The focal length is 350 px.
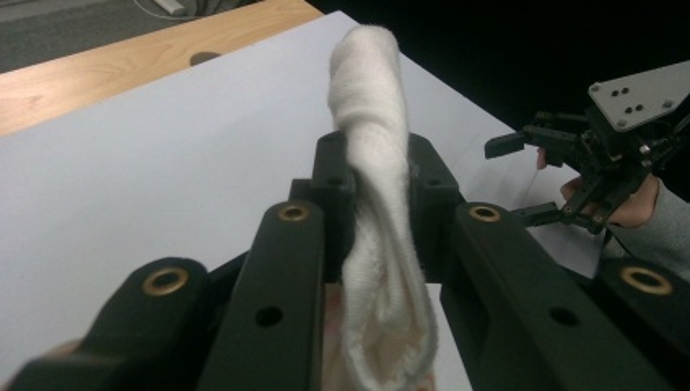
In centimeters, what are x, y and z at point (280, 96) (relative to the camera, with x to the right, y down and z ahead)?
(-7.6, -11.6, 41.5)

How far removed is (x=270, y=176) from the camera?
1.121ft

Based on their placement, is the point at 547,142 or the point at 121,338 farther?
the point at 547,142

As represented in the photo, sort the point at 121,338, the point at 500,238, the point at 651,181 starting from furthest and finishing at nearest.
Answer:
1. the point at 651,181
2. the point at 500,238
3. the point at 121,338

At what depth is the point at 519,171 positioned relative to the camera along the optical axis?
47.0 cm

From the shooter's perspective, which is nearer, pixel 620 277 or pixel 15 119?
pixel 620 277

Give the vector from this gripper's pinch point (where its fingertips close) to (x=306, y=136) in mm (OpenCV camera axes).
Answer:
(-47, -61, 281)

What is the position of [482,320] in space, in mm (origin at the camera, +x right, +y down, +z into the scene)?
(27, 25, 70)

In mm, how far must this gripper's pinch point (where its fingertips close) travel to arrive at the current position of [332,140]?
15

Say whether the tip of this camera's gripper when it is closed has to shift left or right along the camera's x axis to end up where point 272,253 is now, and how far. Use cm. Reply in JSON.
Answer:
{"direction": "left", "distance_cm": 1.8}

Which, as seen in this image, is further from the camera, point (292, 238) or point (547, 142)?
point (547, 142)

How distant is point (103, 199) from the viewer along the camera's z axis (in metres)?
0.280

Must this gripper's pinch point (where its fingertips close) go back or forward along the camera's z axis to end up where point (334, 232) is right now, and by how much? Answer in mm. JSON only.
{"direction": "back", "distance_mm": 19}

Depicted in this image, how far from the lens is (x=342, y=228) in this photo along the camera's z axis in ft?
0.289

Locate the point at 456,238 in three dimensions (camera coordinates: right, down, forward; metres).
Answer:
(0.025, 0.009, 0.078)

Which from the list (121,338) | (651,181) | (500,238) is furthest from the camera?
(651,181)

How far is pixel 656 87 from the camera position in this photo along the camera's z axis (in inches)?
10.75

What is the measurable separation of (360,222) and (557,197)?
1.498 feet

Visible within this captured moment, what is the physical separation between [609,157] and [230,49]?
45.5cm

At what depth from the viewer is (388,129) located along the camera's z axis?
4.11 inches

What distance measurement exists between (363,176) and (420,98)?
444 millimetres

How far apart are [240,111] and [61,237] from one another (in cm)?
19.9

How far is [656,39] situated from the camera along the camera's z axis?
29.33 inches

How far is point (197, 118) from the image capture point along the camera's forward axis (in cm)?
36.0

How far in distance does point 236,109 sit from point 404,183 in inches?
12.90

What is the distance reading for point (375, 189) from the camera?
3.73 inches

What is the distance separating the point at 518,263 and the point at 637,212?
0.349m
